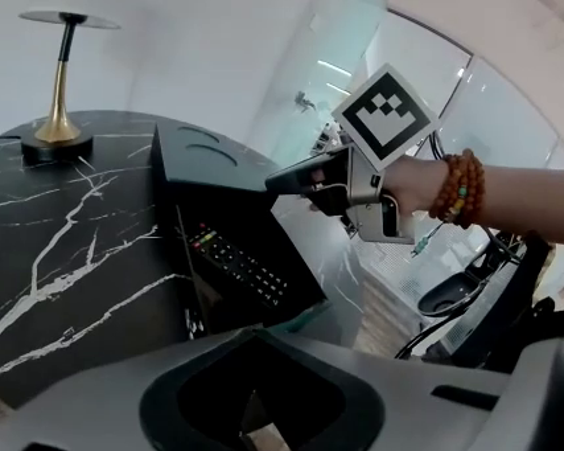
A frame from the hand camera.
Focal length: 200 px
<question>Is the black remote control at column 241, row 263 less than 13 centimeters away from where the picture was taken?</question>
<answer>No.</answer>
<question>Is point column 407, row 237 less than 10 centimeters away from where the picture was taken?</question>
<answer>No.</answer>
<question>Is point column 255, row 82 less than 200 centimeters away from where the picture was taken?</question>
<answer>Yes.</answer>
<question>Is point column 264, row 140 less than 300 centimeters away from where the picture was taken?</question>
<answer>Yes.</answer>
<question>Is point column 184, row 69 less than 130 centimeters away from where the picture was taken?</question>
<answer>Yes.</answer>
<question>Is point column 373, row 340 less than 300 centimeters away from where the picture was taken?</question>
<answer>Yes.</answer>
